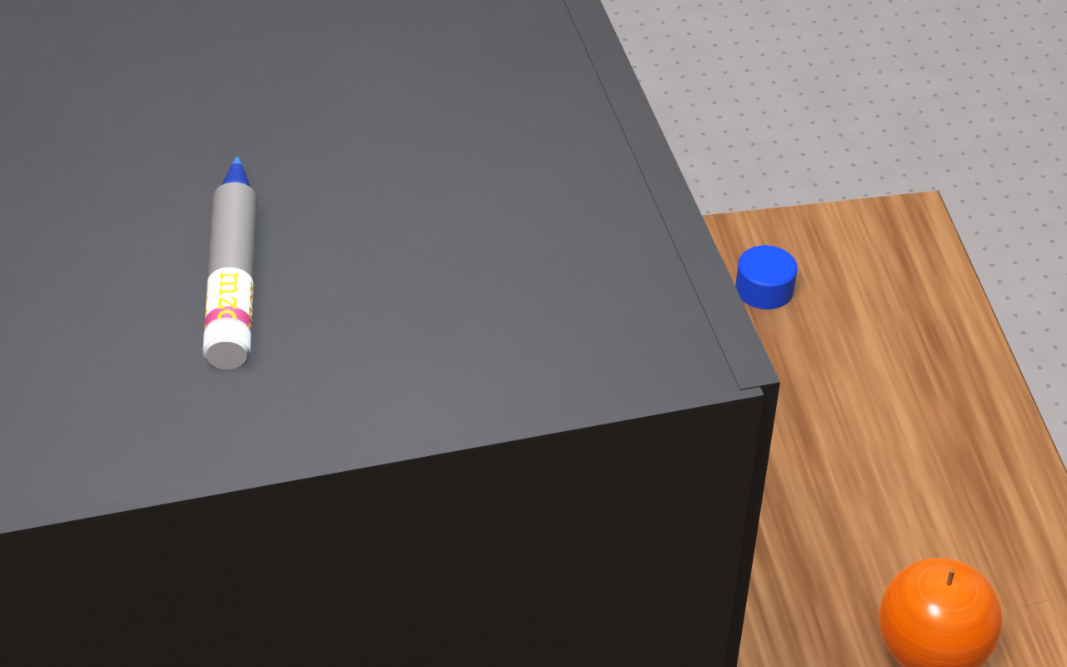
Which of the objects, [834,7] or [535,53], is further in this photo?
[834,7]

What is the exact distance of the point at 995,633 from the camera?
1.169 metres

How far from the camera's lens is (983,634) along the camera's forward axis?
1.162m

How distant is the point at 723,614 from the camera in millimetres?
781

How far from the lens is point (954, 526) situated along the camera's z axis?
1.268m

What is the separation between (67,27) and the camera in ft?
2.692

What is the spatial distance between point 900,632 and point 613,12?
6.667ft

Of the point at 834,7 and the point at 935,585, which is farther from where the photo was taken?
the point at 834,7

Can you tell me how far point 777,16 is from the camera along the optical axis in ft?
10.230

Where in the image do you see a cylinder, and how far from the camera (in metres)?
[766, 277], 1.369 metres

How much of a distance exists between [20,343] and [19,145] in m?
0.092

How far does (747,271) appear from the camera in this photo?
1372 millimetres

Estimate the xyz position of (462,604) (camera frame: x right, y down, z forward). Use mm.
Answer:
(-23, 86, 739)

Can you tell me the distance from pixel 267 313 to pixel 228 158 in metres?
0.074

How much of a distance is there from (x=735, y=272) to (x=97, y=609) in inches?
29.99

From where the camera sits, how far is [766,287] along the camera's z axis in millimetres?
1367

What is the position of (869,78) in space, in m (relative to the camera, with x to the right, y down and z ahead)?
(0.435, -0.330, 3.031)
